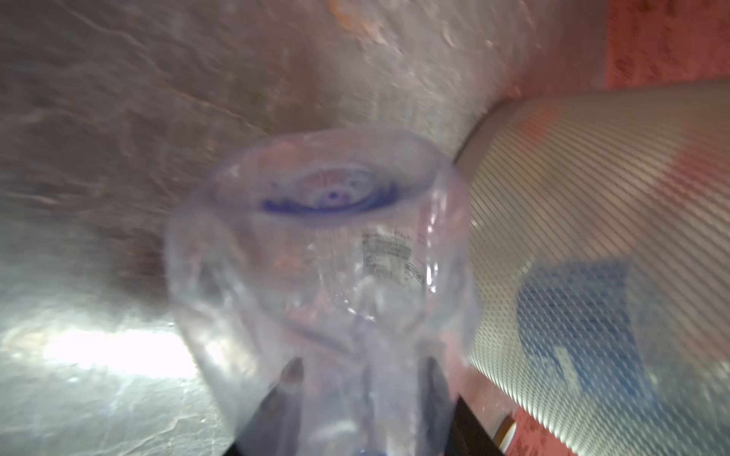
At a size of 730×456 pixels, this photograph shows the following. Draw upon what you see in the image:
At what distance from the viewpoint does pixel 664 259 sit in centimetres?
9.9

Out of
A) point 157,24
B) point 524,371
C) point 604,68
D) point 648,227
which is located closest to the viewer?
point 157,24

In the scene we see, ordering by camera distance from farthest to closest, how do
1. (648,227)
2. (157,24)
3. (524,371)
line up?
(524,371) → (648,227) → (157,24)

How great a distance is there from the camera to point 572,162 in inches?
5.15

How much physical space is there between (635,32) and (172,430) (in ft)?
1.687

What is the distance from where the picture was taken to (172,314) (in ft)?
0.312

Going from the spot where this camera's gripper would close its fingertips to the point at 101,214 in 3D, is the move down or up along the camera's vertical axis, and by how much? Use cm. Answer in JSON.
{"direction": "up", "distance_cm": 5.4}

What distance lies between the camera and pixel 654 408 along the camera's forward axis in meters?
0.102

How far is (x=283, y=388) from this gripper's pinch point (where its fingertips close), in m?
0.029

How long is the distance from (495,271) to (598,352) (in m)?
0.052

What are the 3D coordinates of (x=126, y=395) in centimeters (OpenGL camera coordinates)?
(-8.6, -5.7, -9.3)

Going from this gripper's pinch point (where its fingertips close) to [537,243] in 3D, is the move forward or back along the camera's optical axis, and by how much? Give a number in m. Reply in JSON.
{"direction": "forward", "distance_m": 0.038}

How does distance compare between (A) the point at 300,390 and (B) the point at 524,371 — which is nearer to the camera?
(A) the point at 300,390

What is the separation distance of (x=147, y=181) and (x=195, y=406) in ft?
0.300

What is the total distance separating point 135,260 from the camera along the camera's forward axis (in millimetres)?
84

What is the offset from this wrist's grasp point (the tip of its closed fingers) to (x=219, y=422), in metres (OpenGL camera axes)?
(-0.066, -0.035, -0.026)

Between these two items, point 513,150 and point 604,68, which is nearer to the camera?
point 513,150

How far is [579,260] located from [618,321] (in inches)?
1.04

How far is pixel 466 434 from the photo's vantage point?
62mm

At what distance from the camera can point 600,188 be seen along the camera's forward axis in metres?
0.118

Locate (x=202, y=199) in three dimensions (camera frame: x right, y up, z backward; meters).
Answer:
(-0.057, 0.009, -0.091)

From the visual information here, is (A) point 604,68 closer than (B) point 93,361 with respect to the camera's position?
No

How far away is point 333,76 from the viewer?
0.107m

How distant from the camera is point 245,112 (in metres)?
0.091

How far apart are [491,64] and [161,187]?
0.196m

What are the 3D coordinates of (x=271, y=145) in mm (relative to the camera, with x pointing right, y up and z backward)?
(-35, 29, -100)

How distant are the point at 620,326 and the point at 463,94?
0.448 ft
